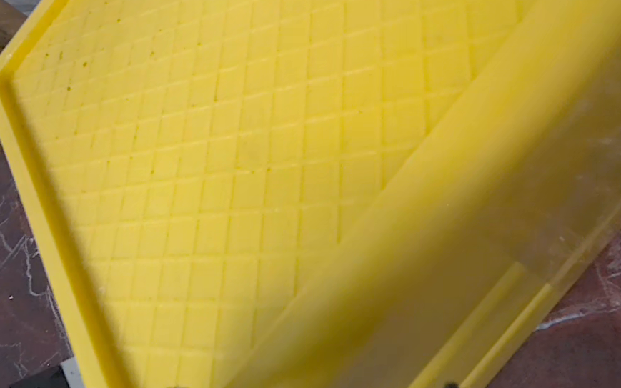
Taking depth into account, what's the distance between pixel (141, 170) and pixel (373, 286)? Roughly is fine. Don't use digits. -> Eight centimetres.
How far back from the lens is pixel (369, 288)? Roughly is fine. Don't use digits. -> Nine centimetres.
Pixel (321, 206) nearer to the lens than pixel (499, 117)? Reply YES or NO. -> NO.
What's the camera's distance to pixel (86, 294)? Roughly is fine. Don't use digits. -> Fourteen centimetres.
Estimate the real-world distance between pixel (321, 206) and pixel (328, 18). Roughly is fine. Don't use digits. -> Five centimetres.
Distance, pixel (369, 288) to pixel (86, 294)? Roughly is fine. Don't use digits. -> Nine centimetres.
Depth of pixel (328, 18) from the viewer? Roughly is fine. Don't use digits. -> Twelve centimetres.
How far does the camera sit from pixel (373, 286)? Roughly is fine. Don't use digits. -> Nine centimetres.
